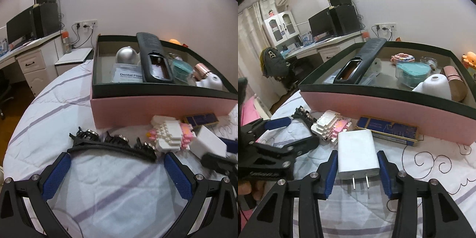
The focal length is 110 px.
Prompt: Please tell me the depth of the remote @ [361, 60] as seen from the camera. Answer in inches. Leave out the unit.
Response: 6.5

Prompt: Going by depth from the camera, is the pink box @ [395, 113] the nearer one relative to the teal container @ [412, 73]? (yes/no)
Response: Yes.

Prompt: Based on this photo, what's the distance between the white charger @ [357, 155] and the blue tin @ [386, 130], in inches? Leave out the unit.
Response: 1.9

